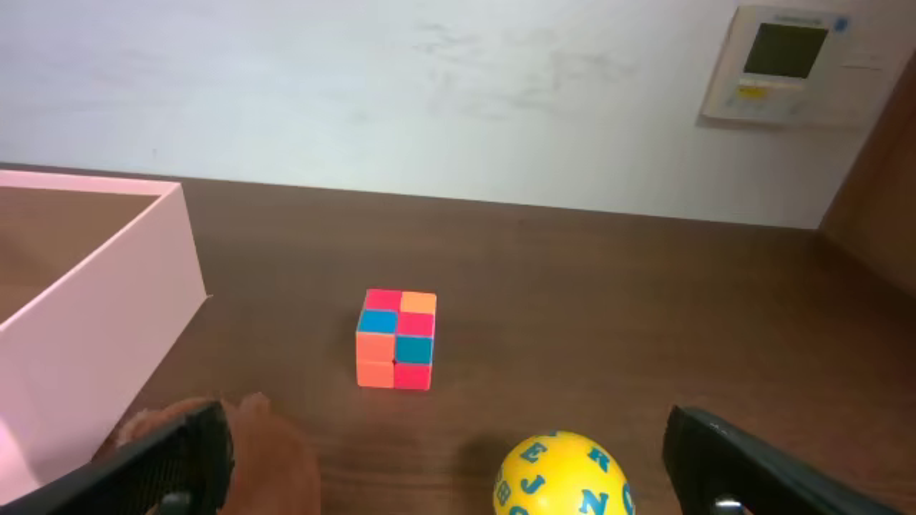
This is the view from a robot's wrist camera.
Query: Does reaching the colour cube at column 395, row 329 with the camera take a longer move than reaching the yellow letter ball? Format: JSON
Result: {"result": "yes"}
Query: As the camera sees it, on which side, right or left, is the yellow letter ball free to be touched without a sideways swipe also catching the colour cube at column 395, row 329? Format: JSON
Result: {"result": "right"}
Query: The arm must reach the yellow letter ball, starting from the colour cube at column 395, row 329; which direction across the image is that, left or right? Format: JSON
Result: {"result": "right"}
Query: If you cropped rows off the bottom of the photo one at a time, which of the colour cube at column 395, row 329 or the yellow letter ball would disappear first? Format: JSON
Result: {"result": "the yellow letter ball"}
Query: Suppose you skip the colour cube at column 395, row 329 except when it is nearer the camera than the yellow letter ball. Do you skip the colour cube at column 395, row 329? Format: JSON
Result: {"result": "yes"}
